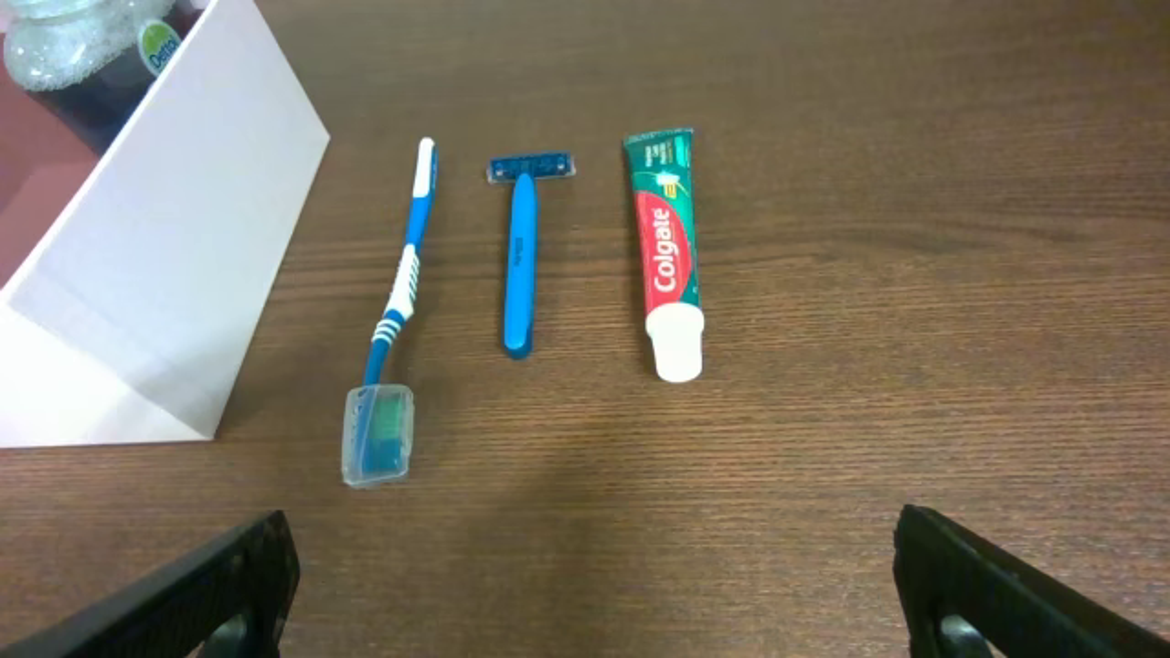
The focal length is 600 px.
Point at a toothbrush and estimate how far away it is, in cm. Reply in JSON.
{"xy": [399, 307], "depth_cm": 24.9}
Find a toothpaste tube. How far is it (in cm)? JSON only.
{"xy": [655, 152], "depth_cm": 28.3}
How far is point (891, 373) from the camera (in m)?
0.216
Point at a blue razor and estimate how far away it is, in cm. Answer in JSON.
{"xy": [518, 170], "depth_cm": 29.9}
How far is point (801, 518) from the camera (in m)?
0.191
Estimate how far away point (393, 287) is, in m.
0.254
